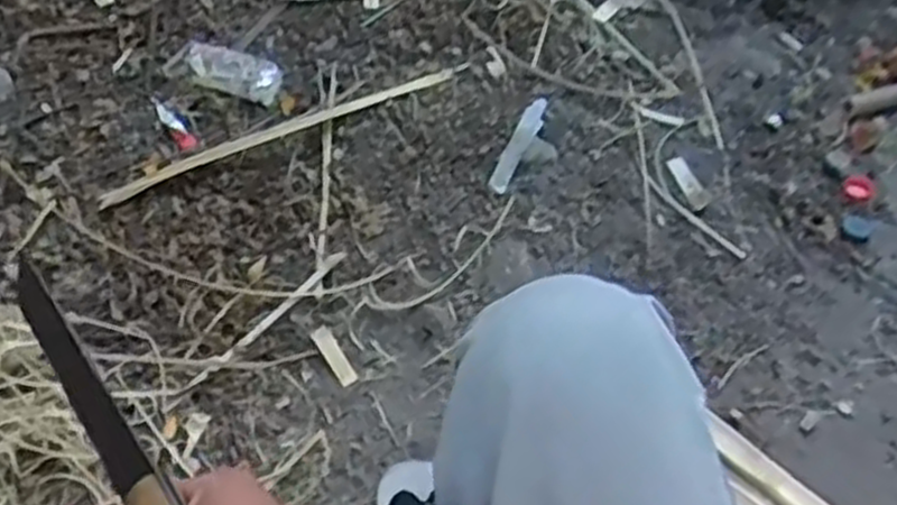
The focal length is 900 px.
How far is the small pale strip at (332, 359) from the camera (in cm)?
94.5
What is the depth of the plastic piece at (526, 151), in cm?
108.4
